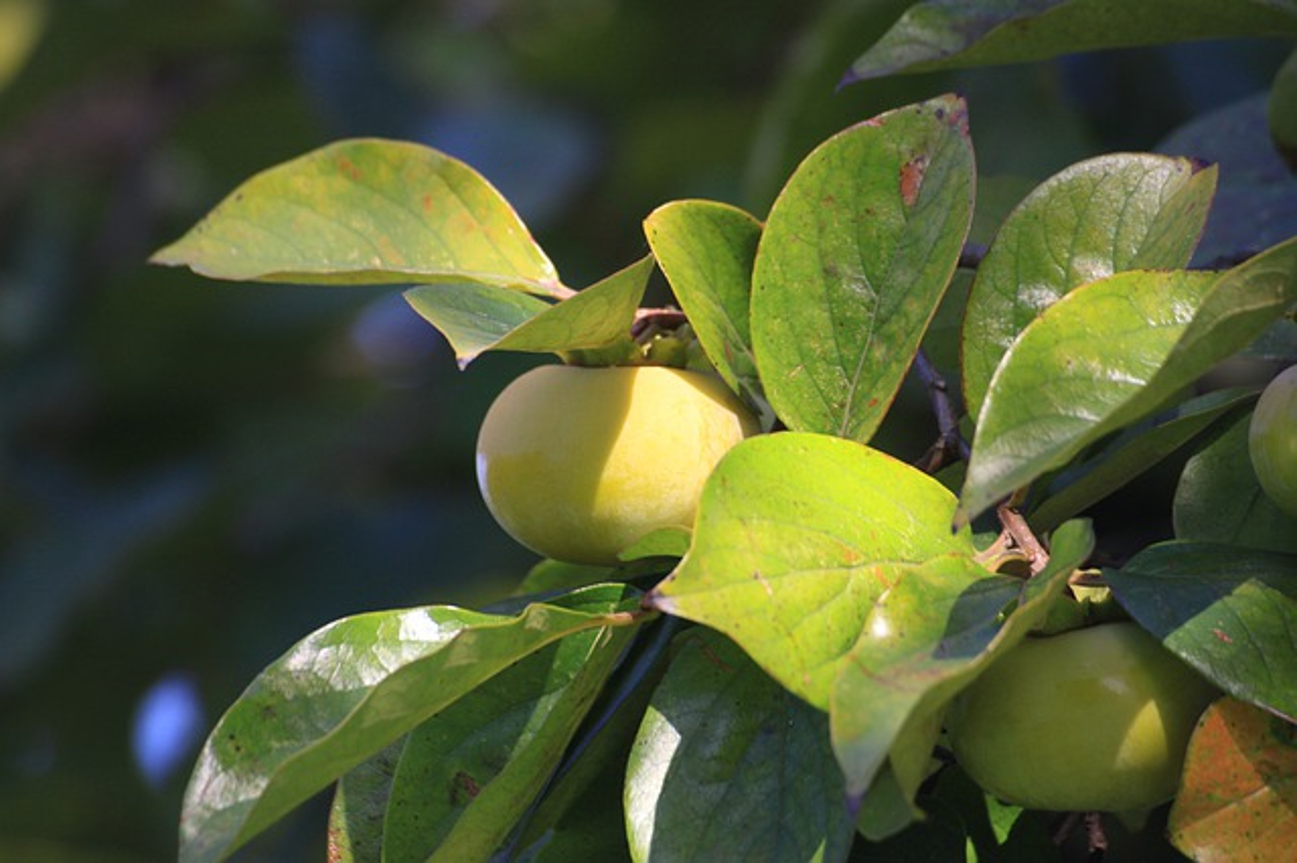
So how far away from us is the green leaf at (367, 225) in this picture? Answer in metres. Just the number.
0.609

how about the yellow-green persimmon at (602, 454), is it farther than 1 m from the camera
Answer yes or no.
no

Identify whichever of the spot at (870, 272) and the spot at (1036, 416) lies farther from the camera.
spot at (870, 272)

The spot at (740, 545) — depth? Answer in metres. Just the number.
0.499

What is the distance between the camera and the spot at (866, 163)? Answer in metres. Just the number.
0.567

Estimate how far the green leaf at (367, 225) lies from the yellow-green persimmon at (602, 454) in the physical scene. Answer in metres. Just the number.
0.094

